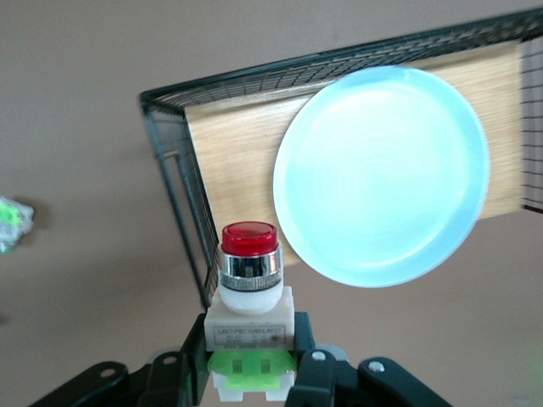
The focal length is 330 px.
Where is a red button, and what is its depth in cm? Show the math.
Location: (246, 239)
Edge pixels: (222, 239), (277, 239)
Size in the image = 277 - 222 = 55 px
Actual size ~ 2.4 cm
Distance = focal length * actual size / size in the image = 330 * 2.4 / 55 = 14.4 cm
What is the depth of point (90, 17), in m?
0.37
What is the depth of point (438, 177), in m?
0.29
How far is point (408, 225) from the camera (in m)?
0.30
